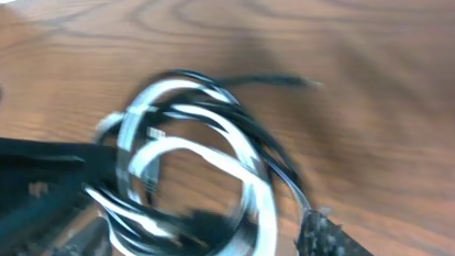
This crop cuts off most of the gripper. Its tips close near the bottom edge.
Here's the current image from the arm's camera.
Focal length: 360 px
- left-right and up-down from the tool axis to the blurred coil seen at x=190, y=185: 0.8 centimetres to the left; 14.2 centimetres down
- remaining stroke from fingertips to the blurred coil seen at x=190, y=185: 23.9 centimetres
